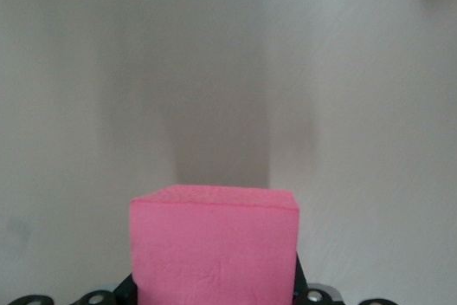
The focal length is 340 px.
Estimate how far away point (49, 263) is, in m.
0.251
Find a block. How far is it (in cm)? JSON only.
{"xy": [215, 247], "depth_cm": 11.5}
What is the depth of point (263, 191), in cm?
16.5
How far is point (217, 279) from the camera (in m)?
0.116
